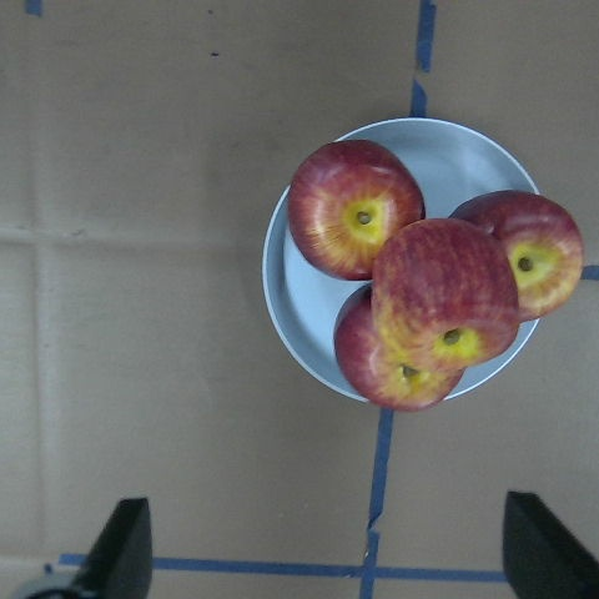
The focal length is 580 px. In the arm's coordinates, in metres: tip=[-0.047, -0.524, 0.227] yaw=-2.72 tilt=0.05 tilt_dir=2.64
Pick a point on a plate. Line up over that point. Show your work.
Plate: at (457, 165)
Spot straight below the gripper: (291, 344)
Offset right in the image ≈ 0.106 m
Offset up in the image ≈ 0.110 m
Image right, in the arm's axes = (cos(yaw), sin(yaw)) = (cos(-2.72), sin(-2.72)) = (-0.912, -0.409)
Image up, in the arm's axes = (-sin(yaw), cos(yaw)) = (0.409, -0.912)
Move = offset right * image right + offset up * image up = 0.106 * (-0.912, -0.409) + 0.110 * (0.409, -0.912) = (-0.052, -0.144) m
New position = tip + move = (-0.047, -0.524) + (-0.052, -0.144) = (-0.099, -0.668) m
Distance to move = sqrt((-0.052)^2 + (-0.144)^2) = 0.153 m
Lined up to begin with (within 0.02 m)? 0.153 >= 0.02, so no
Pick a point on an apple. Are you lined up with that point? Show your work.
Apple: at (355, 194)
Spot straight below the gripper: (291, 344)
Offset right in the image ≈ 0.032 m
Offset up in the image ≈ 0.092 m
Image right, in the arm's axes = (cos(yaw), sin(yaw)) = (cos(-2.72), sin(-2.72)) = (-0.912, -0.409)
Image up, in the arm's axes = (-sin(yaw), cos(yaw)) = (0.409, -0.912)
Move = offset right * image right + offset up * image up = 0.032 * (-0.912, -0.409) + 0.092 * (0.409, -0.912) = (0.008, -0.097) m
New position = tip + move = (-0.047, -0.524) + (0.008, -0.097) = (-0.039, -0.621) m
Distance to move = sqrt(0.008^2 + (-0.097)^2) = 0.097 m
Lined up (within 0.02 m)? 0.097 >= 0.02, so no
